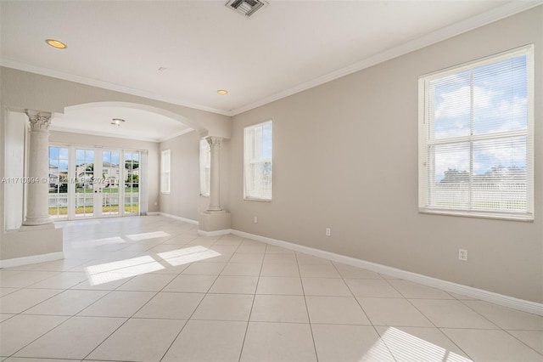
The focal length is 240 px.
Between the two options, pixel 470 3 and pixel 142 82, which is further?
pixel 142 82

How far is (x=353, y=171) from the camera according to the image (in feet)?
10.8

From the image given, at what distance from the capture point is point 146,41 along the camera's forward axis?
273cm

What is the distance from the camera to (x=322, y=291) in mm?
2518

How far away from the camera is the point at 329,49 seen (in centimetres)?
291

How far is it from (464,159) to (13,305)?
4.63 metres

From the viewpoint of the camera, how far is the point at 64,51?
2.95m

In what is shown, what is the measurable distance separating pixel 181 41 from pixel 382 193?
3.05 metres

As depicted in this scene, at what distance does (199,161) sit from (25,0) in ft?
15.2

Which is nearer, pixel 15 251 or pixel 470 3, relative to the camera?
pixel 470 3

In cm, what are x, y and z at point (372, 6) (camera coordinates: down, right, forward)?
(-163, 95, 220)

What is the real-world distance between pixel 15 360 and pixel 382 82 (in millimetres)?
4173

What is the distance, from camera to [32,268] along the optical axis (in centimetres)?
315

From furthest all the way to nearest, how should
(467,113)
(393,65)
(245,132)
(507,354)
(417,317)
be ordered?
(245,132), (393,65), (467,113), (417,317), (507,354)

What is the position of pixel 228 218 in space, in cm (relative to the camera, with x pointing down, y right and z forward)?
(88, -100, 550)

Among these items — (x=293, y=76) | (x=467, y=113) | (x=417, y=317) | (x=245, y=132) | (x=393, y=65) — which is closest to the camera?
(x=417, y=317)

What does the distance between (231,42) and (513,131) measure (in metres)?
3.01

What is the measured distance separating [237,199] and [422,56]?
4059mm

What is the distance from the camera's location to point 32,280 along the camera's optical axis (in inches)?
108

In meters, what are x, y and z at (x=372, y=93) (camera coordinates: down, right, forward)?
(-1.15, 1.33, 3.12)

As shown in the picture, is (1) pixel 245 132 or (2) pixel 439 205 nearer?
(2) pixel 439 205

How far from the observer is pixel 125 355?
1.54 m

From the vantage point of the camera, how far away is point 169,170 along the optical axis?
8305 mm
